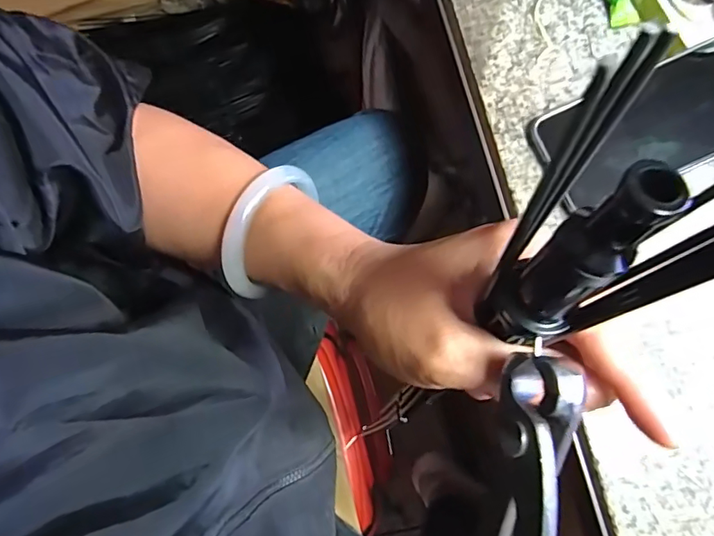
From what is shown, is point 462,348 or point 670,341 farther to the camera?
point 670,341

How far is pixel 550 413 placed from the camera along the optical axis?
5.40 inches

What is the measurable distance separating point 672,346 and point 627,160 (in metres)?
0.126

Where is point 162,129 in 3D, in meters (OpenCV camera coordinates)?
(-0.099, -0.071, 0.267)

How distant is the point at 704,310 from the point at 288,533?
31.1 centimetres

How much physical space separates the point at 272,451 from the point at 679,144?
0.344 meters

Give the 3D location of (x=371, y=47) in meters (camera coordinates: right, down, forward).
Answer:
(0.024, -0.339, 0.781)

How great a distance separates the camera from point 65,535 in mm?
182

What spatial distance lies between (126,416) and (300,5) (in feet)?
3.732

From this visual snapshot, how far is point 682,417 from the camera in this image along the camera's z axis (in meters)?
0.311

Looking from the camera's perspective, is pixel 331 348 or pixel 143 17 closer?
pixel 331 348

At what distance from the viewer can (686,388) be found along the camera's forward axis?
0.314 meters

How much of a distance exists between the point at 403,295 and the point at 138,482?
0.133 m

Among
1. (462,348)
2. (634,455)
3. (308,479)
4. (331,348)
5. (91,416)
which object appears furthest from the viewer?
(331,348)

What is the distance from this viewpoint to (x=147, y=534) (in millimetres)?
204

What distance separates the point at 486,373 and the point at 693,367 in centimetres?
23.7

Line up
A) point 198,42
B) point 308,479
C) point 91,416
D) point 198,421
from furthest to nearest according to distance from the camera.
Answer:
1. point 198,42
2. point 308,479
3. point 198,421
4. point 91,416

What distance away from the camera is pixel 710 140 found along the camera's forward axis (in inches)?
12.63

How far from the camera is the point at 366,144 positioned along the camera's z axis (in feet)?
1.606

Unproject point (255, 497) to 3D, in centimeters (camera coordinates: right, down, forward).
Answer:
(-6.4, 14.6, 32.8)

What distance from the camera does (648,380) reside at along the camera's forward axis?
316mm

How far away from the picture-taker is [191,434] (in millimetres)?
238

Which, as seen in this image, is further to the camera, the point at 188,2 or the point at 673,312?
the point at 188,2
